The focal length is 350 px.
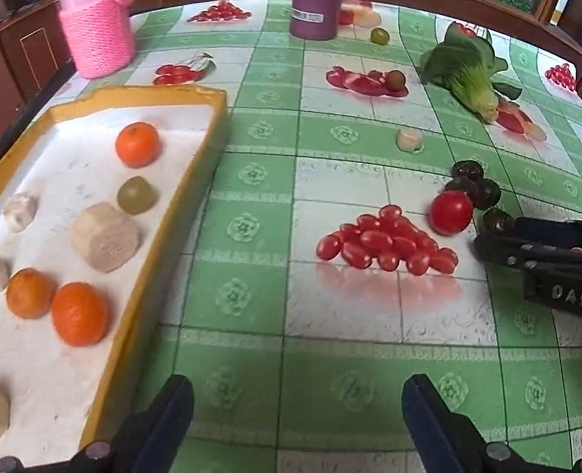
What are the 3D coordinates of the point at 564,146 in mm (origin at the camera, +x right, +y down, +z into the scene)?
(337, -128, 331)

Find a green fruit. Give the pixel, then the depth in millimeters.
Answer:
[137, 195], 212 millimeters

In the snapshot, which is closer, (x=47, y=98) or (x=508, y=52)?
(x=47, y=98)

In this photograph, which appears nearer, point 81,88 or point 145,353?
point 145,353

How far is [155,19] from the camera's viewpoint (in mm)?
452

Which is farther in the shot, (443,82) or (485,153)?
(443,82)

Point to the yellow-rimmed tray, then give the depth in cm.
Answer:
(154, 260), 15.2 cm

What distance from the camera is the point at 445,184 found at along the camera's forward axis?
241 mm

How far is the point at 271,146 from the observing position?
0.879 feet

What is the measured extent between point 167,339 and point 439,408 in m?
0.14

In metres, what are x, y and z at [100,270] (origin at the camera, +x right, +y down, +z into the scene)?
(-0.116, 0.017, 0.190)

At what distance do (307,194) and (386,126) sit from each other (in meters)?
0.11

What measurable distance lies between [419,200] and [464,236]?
42 millimetres

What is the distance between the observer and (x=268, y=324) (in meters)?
0.19

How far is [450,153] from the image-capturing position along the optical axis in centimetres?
28.2

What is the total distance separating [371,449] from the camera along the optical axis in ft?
0.49

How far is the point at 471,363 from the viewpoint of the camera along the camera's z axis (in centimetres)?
17.7

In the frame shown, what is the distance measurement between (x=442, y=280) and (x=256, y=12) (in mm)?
461

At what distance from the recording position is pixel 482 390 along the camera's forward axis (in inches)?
6.58
